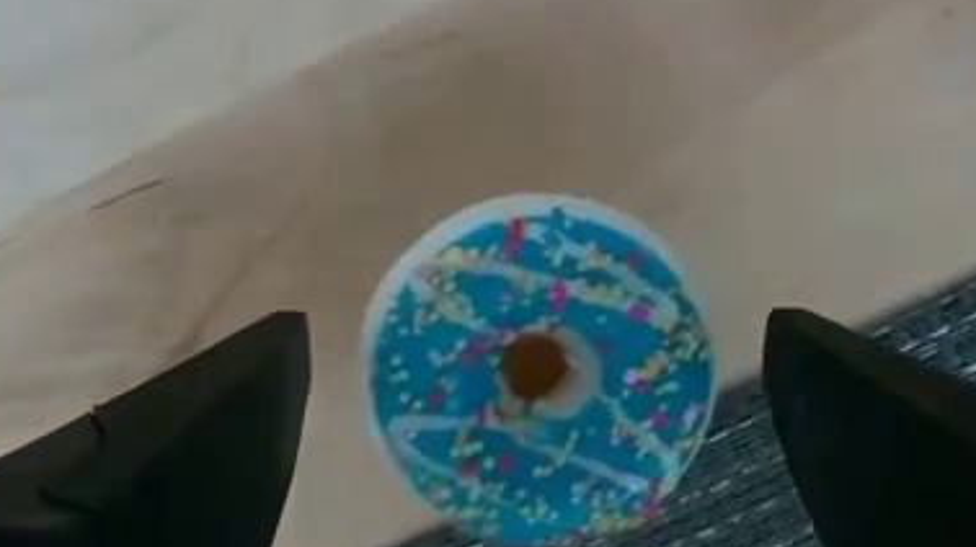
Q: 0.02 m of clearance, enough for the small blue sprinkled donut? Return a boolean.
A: False
